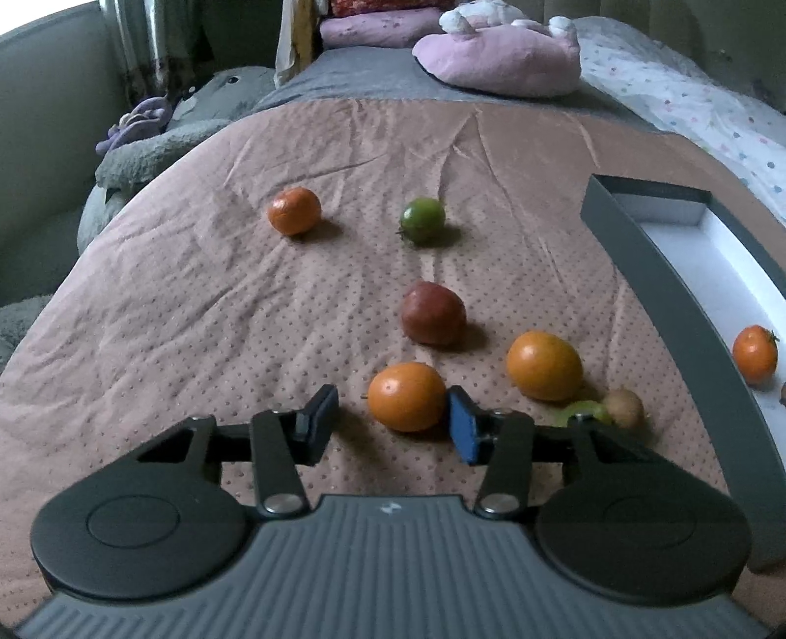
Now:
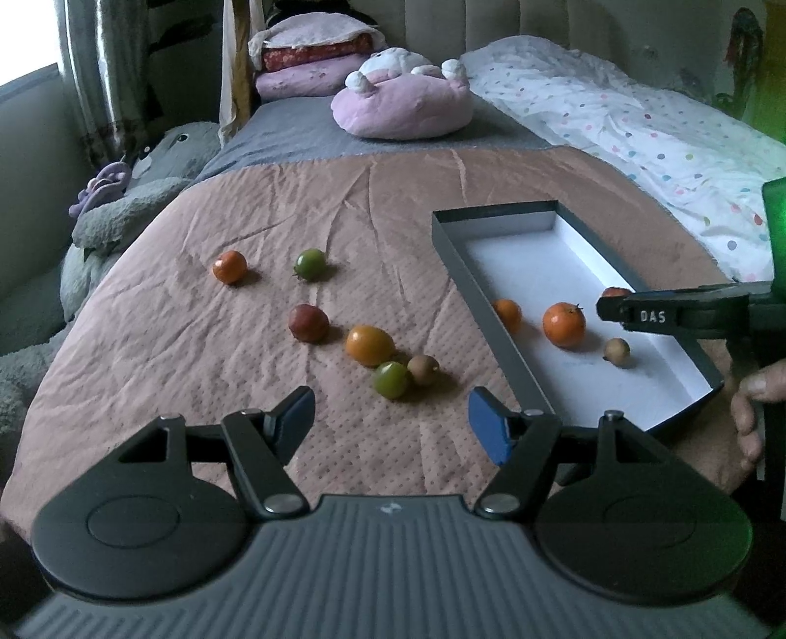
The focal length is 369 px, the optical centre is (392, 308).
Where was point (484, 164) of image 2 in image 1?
[607, 136]
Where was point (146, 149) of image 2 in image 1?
[191, 89]
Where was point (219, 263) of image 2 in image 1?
[280, 204]
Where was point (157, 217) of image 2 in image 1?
[196, 147]
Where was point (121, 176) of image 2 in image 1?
[159, 112]
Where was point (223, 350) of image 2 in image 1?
[280, 345]
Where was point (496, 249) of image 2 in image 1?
[656, 239]
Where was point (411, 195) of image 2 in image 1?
[537, 154]
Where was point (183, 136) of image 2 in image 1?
[234, 79]
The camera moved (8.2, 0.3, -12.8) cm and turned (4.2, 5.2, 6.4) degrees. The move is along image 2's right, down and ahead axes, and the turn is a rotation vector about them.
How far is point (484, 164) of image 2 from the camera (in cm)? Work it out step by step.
In image 1: (607, 136)
Lens distortion: too large to triangulate
Depth by eye ~ 58.9 cm
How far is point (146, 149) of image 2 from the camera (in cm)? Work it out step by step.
In image 1: (191, 89)
Lens distortion: too large to triangulate
Depth by eye ~ 106.7 cm
